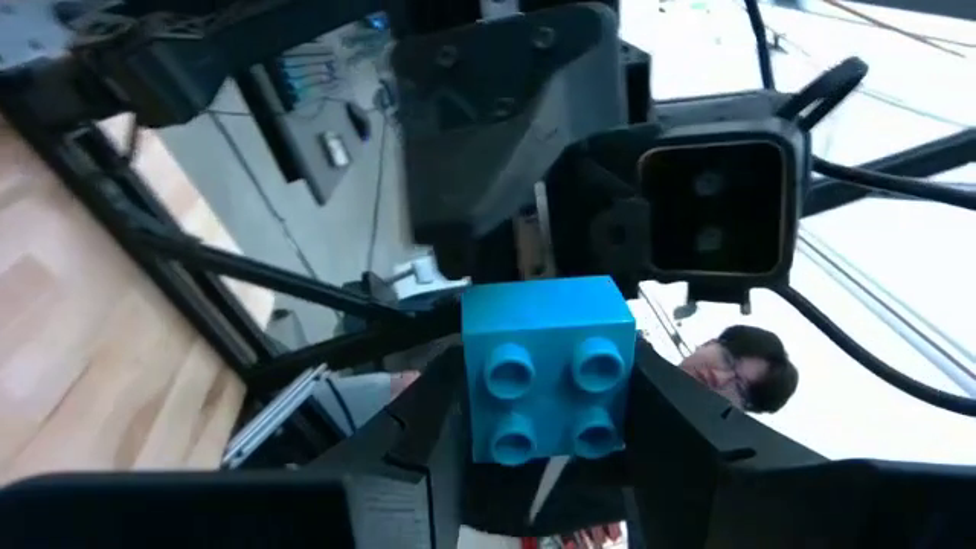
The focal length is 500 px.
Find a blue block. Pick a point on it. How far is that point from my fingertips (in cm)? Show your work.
Where the fingertips would meet: at (538, 365), depth ≈ 11.0 cm
Blue block: at (545, 374), depth ≈ 8.8 cm
Ahead = object depth - fingertip depth = 8.8 - 11.0 = -2.2 cm
Right of the fingertips ≈ -0.1 cm
Down from the fingertips ≈ -0.2 cm
Total distance = √(ahead² + right² + down²) = √((-2.2)² + (-0.1)² + (-0.2)²) = 2.2 cm
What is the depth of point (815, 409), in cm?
258.1
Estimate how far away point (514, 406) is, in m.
0.091
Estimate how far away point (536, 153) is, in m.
0.100
